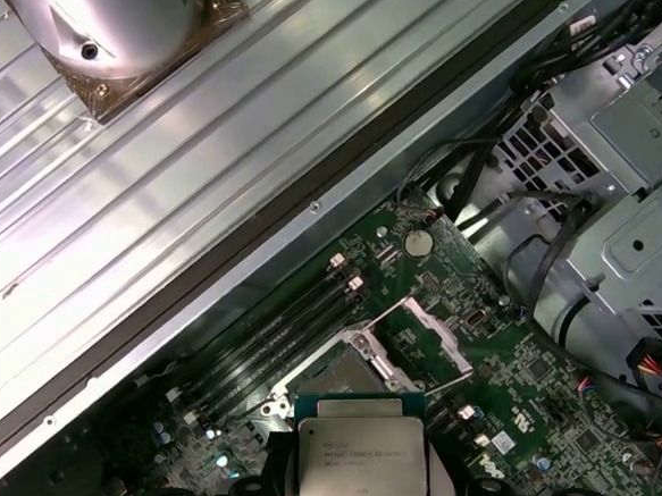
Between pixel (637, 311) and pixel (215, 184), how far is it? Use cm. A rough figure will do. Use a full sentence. The segment joining pixel (215, 184) and pixel (637, 311) has a length of 34cm.
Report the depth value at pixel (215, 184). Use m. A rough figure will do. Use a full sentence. The distance between the lens and pixel (215, 184) is 0.37m.
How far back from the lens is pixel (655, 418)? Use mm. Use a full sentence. Relative to the camera, pixel (655, 418) sits at a depth of 307mm.
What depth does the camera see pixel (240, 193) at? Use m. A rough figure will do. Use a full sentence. Measured from the camera, pixel (240, 193) is 0.37m away.
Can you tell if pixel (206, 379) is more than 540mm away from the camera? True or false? false
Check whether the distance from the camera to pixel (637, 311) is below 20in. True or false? true
